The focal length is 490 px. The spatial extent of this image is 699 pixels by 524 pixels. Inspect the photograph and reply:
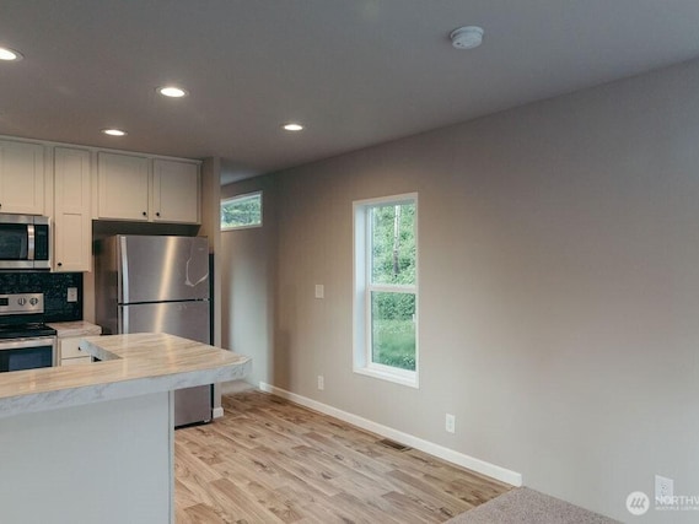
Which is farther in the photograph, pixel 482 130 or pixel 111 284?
pixel 111 284

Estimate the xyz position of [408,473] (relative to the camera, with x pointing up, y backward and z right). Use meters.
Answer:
(-1.42, -3.30, 0.40)

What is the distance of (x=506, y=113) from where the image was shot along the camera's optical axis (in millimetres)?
3165

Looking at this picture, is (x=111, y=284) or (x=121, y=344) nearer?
(x=121, y=344)

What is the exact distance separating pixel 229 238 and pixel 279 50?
4.05 m

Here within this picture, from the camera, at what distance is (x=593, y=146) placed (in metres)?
2.74

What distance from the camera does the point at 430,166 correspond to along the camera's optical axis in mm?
3671

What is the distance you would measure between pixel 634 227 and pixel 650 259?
0.18 m

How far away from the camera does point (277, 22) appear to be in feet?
6.60

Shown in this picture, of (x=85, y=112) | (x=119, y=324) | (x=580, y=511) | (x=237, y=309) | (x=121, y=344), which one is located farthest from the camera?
(x=237, y=309)

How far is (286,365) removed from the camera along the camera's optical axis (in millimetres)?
5158

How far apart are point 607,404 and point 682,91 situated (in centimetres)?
166

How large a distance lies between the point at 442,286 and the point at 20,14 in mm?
2814

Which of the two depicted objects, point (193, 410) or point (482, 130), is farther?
point (193, 410)

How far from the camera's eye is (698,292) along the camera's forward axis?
2.35 meters

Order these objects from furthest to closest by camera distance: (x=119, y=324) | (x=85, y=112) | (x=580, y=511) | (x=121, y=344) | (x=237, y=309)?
(x=237, y=309) → (x=119, y=324) → (x=85, y=112) → (x=580, y=511) → (x=121, y=344)

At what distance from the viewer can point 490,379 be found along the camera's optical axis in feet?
10.7

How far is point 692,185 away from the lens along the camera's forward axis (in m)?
2.37

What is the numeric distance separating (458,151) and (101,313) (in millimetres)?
3264

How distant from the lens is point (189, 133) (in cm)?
369

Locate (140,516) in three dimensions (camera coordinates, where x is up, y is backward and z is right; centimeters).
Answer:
(-85, -165, -70)

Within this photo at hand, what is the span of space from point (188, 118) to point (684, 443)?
3.42 meters

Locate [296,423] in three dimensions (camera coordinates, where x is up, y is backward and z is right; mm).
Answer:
(-1435, -4352, -467)
